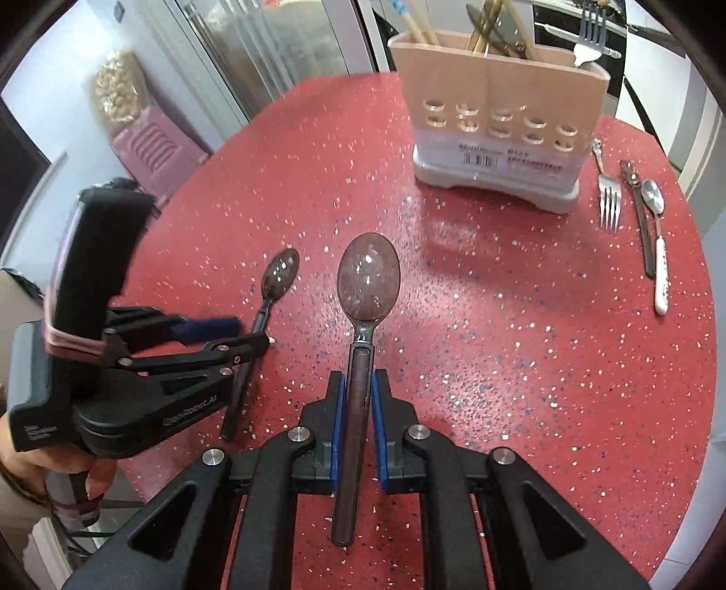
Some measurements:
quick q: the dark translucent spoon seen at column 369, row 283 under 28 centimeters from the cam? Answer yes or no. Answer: Yes.
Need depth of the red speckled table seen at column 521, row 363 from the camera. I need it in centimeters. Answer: 15.3 centimeters.
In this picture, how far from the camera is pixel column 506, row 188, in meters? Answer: 0.195 meters.
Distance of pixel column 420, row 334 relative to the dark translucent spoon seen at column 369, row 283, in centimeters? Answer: 6.2 centimeters.
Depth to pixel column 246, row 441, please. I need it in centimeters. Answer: 18.0 centimeters.
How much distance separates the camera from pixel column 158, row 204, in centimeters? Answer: 111.2 centimeters.
